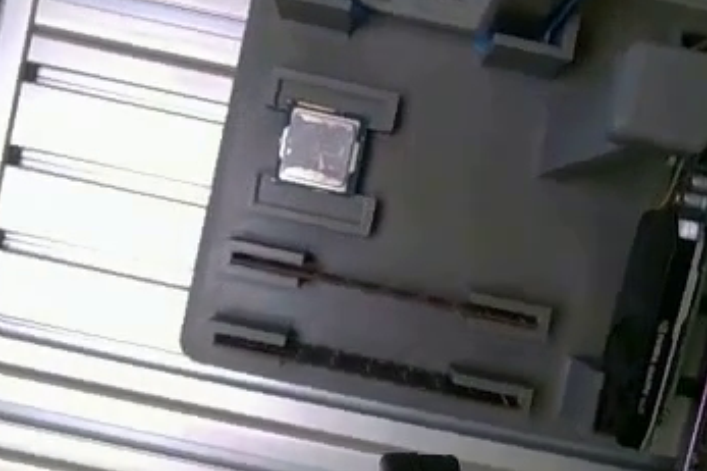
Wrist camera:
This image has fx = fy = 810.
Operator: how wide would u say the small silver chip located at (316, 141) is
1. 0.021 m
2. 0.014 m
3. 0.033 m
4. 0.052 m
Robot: 3
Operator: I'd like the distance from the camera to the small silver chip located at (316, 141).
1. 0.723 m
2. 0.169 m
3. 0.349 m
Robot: 3
